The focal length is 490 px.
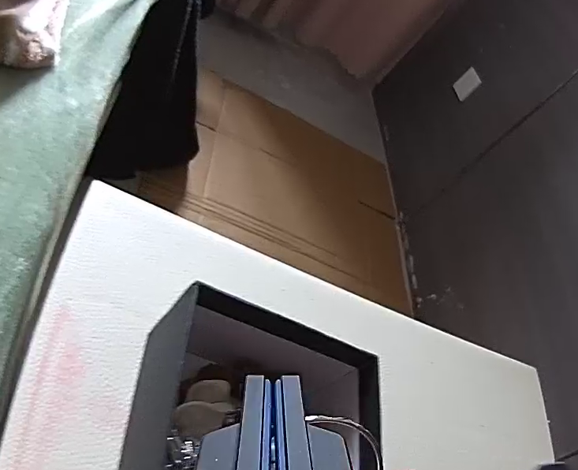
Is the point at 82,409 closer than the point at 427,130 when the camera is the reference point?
Yes

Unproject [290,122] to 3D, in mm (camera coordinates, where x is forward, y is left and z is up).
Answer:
(1305, -6, 307)

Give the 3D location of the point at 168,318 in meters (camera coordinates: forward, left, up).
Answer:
(0.208, 0.053, -0.037)

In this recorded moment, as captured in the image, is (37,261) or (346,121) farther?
(346,121)

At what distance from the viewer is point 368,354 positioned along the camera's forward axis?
0.758ft

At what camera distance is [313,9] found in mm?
1447

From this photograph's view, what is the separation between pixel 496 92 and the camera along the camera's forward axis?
1.15 m

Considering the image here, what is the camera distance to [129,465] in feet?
0.57

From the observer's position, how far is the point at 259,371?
0.24 meters

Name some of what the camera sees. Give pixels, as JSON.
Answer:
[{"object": "thin wire bracelet", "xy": [366, 436]}]

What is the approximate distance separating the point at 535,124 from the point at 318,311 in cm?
93.2

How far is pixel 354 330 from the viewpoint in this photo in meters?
0.32

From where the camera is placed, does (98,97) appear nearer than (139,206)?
No

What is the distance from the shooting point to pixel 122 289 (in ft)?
0.78

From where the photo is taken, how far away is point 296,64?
1521mm

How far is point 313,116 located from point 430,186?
0.40 meters

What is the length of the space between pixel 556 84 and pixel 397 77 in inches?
27.88

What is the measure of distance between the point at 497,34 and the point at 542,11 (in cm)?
16.6
